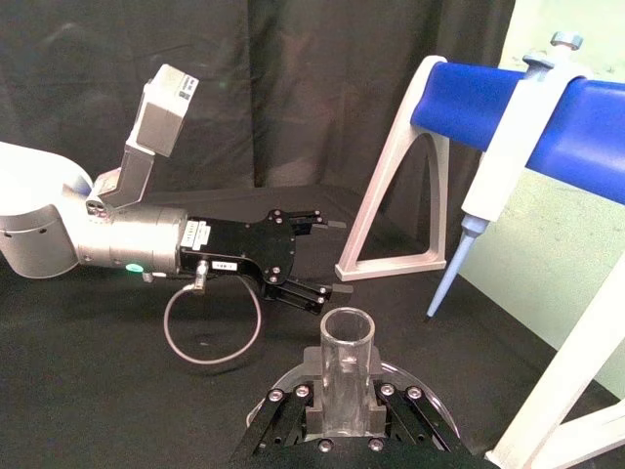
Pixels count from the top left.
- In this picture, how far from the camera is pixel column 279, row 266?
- 326 millimeters
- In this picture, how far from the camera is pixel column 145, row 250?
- 308 millimeters
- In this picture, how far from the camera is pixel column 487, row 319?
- 462 millimeters
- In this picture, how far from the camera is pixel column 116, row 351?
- 363 millimeters
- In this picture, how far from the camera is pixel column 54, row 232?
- 298 millimeters
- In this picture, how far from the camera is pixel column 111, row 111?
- 634 millimeters
